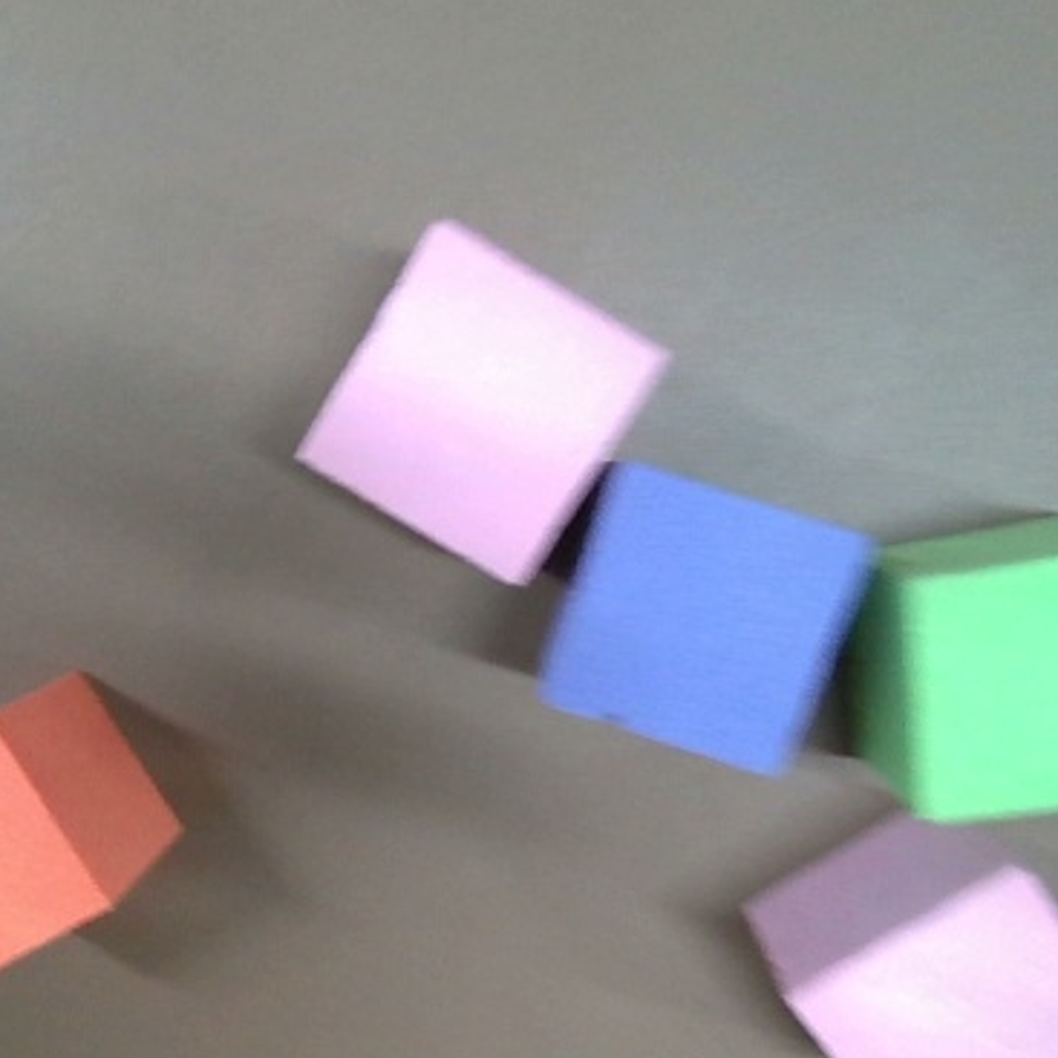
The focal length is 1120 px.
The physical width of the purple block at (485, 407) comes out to 6.0 centimetres.
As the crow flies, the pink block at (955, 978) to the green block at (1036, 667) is 7.7 centimetres.
